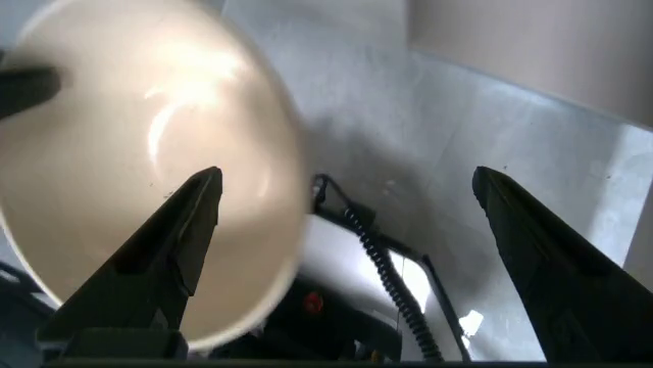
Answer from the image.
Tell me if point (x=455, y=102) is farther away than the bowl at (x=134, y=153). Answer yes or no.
Yes.
